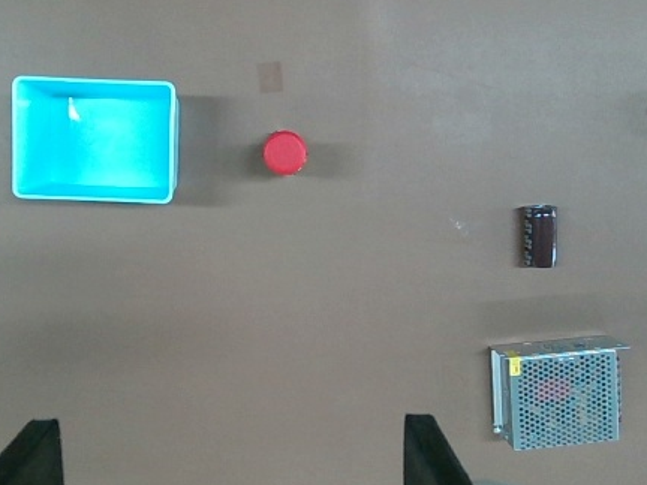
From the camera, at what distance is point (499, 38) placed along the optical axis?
59.0 cm

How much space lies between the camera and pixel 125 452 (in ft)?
2.02

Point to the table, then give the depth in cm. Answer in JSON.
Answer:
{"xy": [231, 440], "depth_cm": 62.4}

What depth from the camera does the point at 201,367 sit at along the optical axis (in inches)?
23.98

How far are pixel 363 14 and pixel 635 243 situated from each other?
0.37 m

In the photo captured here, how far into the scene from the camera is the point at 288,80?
57.5 centimetres

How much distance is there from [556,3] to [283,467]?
21.98 inches

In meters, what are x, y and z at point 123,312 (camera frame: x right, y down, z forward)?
(-0.208, 0.072, 0.592)

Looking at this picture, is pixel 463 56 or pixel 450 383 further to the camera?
pixel 450 383

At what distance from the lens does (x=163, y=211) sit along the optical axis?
0.58 metres

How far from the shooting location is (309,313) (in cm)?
61.3

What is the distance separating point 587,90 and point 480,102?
112 millimetres

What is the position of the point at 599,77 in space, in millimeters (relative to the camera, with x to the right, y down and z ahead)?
(280, -169, 606)

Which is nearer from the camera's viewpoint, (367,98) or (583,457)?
(367,98)

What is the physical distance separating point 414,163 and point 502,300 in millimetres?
173

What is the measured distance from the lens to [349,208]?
0.60 m

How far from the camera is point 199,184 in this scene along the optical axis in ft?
1.91

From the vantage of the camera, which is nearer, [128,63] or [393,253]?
[128,63]
